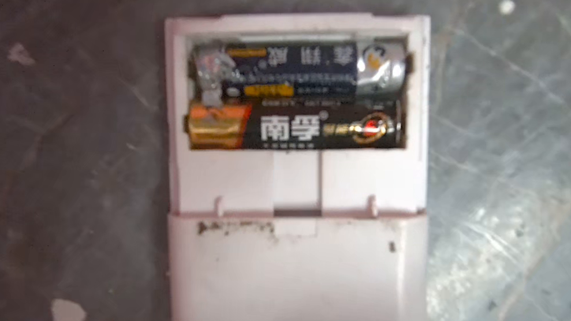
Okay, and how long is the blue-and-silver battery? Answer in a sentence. I make the blue-and-silver battery about 4.3 cm.
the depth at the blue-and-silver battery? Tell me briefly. 7.9 cm from the camera.
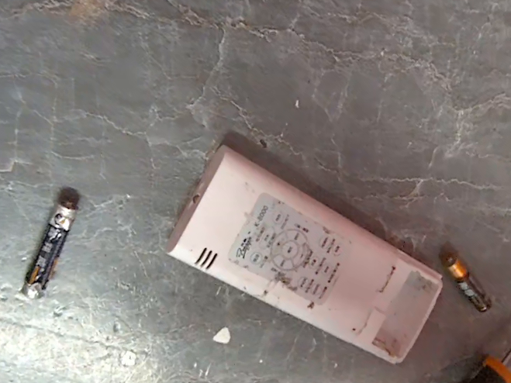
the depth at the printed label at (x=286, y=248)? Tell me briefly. 26.1 cm from the camera.
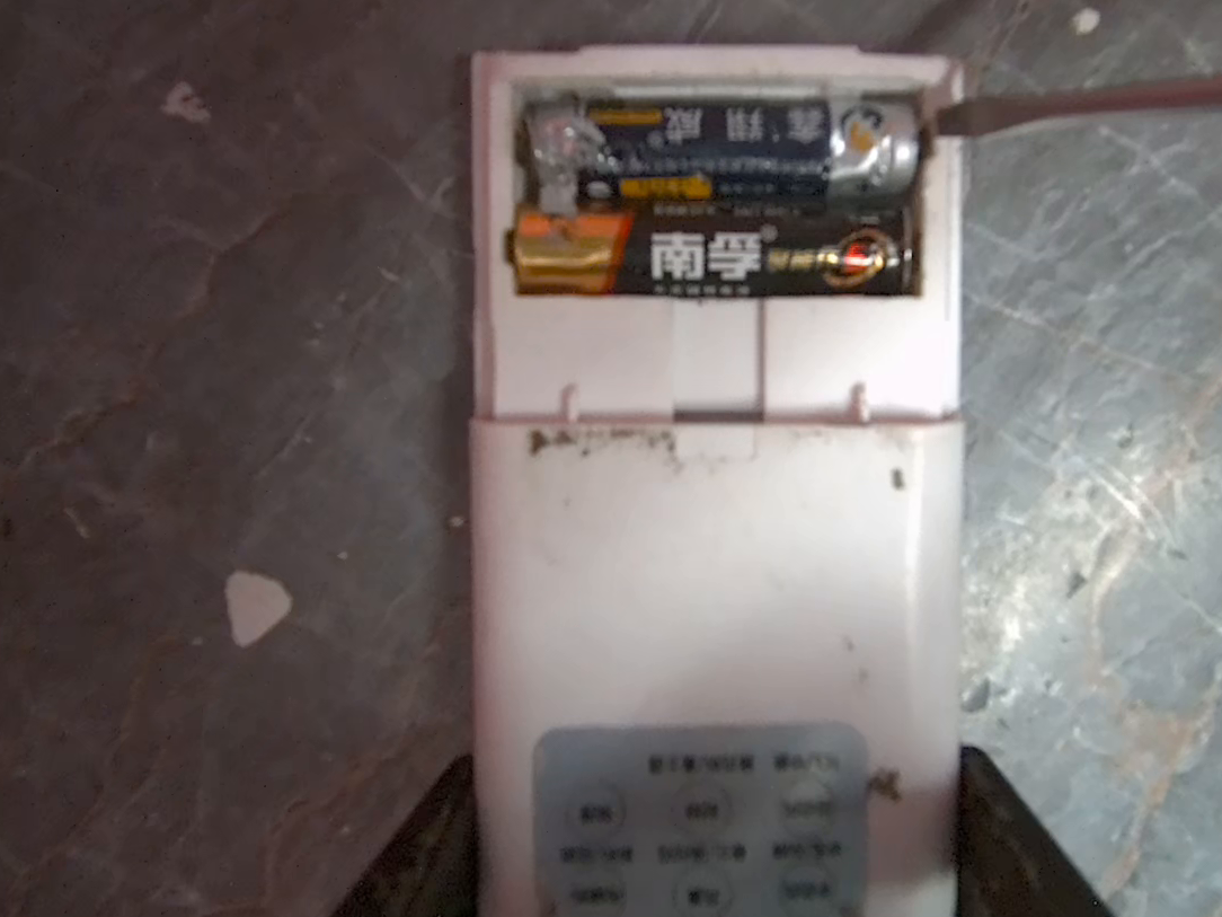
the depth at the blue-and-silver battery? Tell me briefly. 8.3 cm from the camera.
